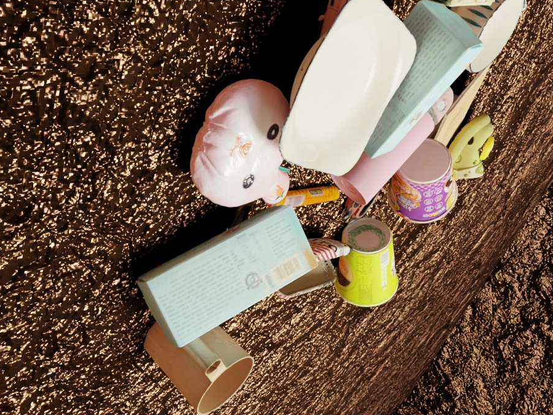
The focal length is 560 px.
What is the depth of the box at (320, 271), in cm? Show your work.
Opposite edges: (324, 238), (288, 299)
True span parallel to the image plane ≈ 10.1 cm
Apparent span = sqrt((324 - 288)^2 + (299 - 238)^2) = 71 px
Distance = focal length * true span / apparent span = 560 * 10.1 / 71 = 79.7 cm
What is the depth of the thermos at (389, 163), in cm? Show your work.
Opposite edges: (337, 186), (453, 97)
True span parallel to the image plane ≈ 19.8 cm
Apparent span = sqrt((453 - 337)^2 + (186 - 97)^2) = 146 px
Distance = focal length * true span / apparent span = 560 * 19.8 / 146 = 75.9 cm
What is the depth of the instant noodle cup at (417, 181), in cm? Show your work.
Opposite edges: (427, 138), (427, 223)
True span parallel to the image plane ≈ 12.9 cm
Apparent span = 223 - 138 = 85 px
Distance = focal length * true span / apparent span = 560 * 12.9 / 85 = 85.0 cm
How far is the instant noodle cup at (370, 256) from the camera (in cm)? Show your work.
Opposite edges: (366, 217), (366, 307)
True span parallel to the image plane ≈ 14.9 cm
Apparent span = 307 - 217 = 90 px
Distance = focal length * true span / apparent span = 560 * 14.9 / 90 = 92.7 cm
